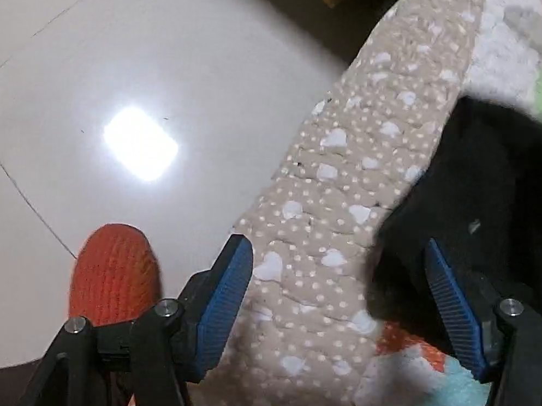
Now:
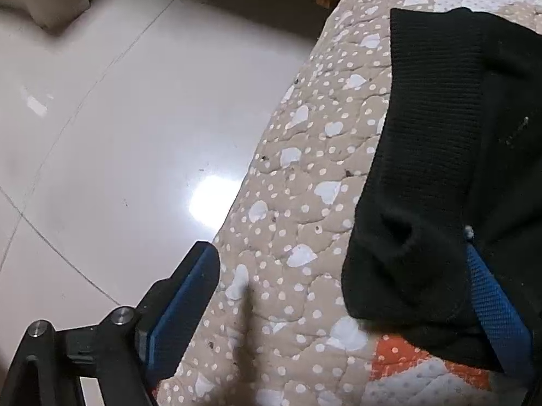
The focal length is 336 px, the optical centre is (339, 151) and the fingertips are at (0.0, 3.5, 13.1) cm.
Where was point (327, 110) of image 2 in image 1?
[363, 144]
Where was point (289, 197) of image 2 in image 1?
[324, 207]
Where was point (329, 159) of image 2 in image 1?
[363, 187]
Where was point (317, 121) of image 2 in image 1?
[354, 150]
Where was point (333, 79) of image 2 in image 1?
[371, 118]
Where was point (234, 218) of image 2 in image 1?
[264, 208]
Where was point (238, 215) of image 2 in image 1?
[268, 207]
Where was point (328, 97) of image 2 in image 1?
[365, 132]
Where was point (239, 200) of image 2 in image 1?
[269, 193]
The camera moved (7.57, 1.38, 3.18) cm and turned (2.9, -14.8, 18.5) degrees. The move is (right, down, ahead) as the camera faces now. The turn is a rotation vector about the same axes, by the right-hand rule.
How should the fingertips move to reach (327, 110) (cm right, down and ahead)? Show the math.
Match in image 1: (363, 144)
Lens distortion: small
With the camera's turn undone = (363, 144) rotated by (-2.9, 14.8, -18.5) degrees = (451, 139)
Shift in x = 451 - 327 = 124 px
Pixels from centre = 451 - 339 = 112 px
Depth = (focal length * move right - pixels from centre * move ahead) / shift = (336 * 7.57 - 112 * 3.18) / 124 = (2543.52 - 356.16) / 124 = 2187.36 / 124 = 17.6 cm
Right of the camera = (x - centre x) * depth / focal length = (327 - 339) * 17.6 / 336 = -0.6 cm
Down from the camera = (y - centre y) * depth / focal length = (110 - 151) * 17.6 / 336 = -2.1 cm
Offset = (right, down, depth) - fingertips = (-0.6, -2.1, 17.6) - (0.0, 3.5, 13.1) = (-0.6, -5.6, 4.5) cm
Between the fingers? no
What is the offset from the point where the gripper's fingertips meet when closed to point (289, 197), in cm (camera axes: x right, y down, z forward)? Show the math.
Match in image 1: (324, 207)
Lens distortion: small
With the camera's turn undone = (324, 207) rotated by (-2.9, 14.8, -18.5) degrees = (433, 214)
Shift in x = 433 - 289 = 144 px
Pixels from centre = 433 - 339 = 94 px
Depth = (focal length * move right - pixels from centre * move ahead) / shift = (336 * 7.57 - 94 * 3.18) / 144 = (2543.52 - 298.92) / 144 = 2244.6 / 144 = 15.6 cm
Right of the camera = (x - centre x) * depth / focal length = (289 - 339) * 15.6 / 336 = -2.3 cm
Down from the camera = (y - centre y) * depth / focal length = (197 - 151) * 15.6 / 336 = 2.1 cm
Offset = (right, down, depth) - fingertips = (-2.3, 2.1, 15.6) - (0.0, 3.5, 13.1) = (-2.3, -1.4, 2.5) cm
Between the fingers? no
